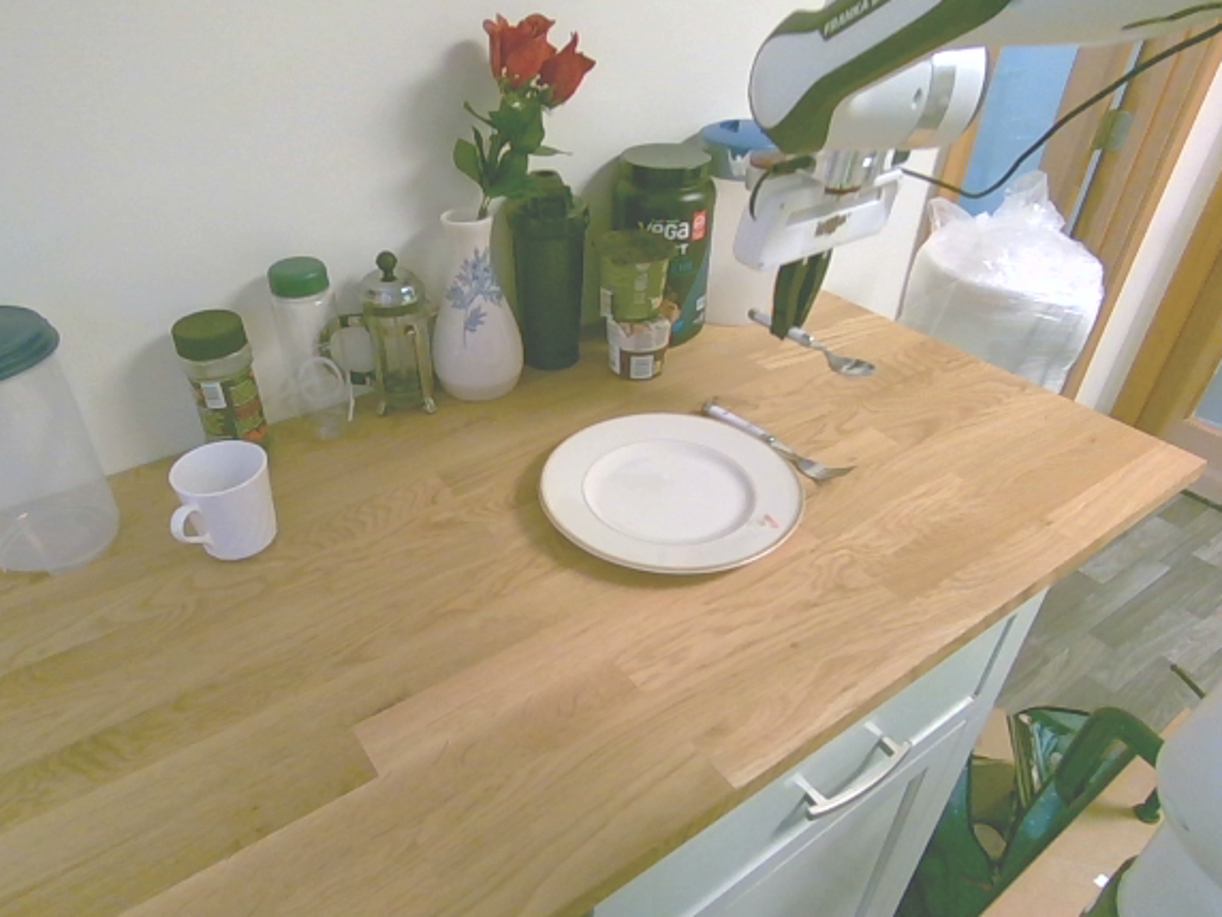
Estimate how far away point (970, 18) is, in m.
0.479
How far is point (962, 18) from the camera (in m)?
0.482
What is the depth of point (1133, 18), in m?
0.442
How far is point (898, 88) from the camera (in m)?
0.617
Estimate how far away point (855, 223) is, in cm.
83.8
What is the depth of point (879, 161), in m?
0.759
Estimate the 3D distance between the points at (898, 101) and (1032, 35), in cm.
14.8
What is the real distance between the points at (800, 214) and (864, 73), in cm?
22.9
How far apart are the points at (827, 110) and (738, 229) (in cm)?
18.3
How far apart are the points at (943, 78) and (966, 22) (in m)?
0.150
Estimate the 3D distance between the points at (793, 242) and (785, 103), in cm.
19.0
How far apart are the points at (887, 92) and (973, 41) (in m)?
0.122
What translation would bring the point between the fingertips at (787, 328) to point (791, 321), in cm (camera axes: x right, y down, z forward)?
-0.2, -0.3, -2.2
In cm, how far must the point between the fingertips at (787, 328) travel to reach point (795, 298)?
4.8
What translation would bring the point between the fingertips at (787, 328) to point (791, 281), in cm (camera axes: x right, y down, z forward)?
-1.1, -3.7, -5.5
